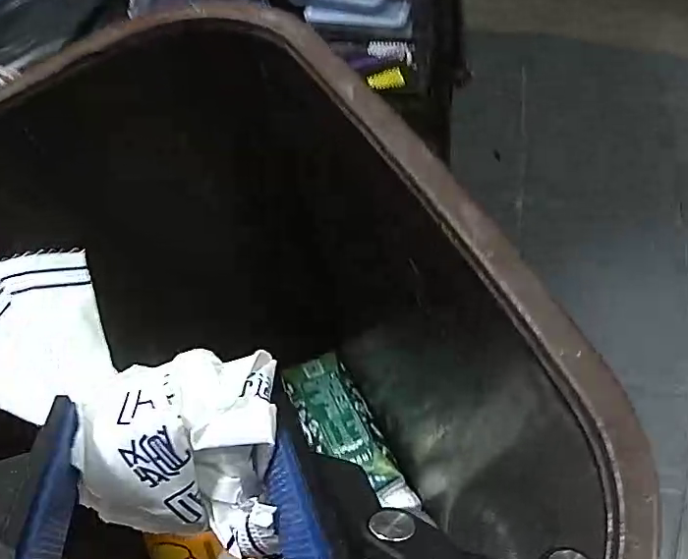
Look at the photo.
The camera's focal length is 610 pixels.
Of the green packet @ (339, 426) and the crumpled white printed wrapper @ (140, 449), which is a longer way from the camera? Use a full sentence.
Ranking the green packet @ (339, 426) and the crumpled white printed wrapper @ (140, 449) by depth, the farther comes out as the green packet.
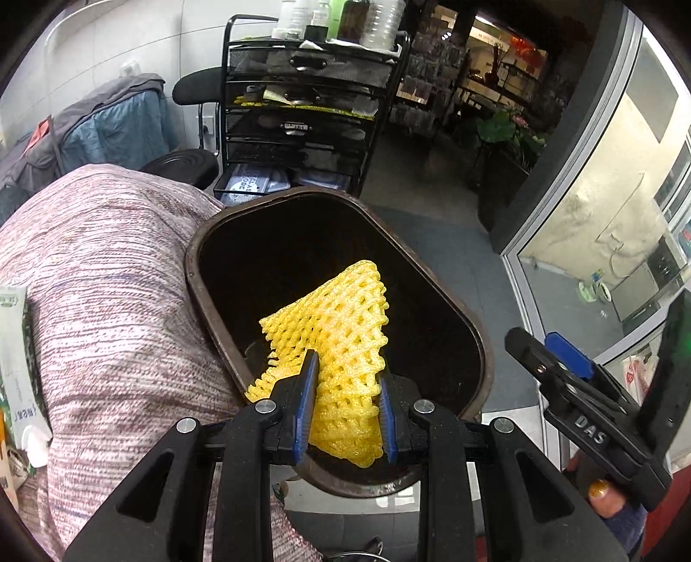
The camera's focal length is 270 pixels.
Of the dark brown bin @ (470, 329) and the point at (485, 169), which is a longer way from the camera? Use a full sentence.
Ranking the dark brown bin @ (470, 329) and the point at (485, 169) by depth, the farther comes out as the point at (485, 169).
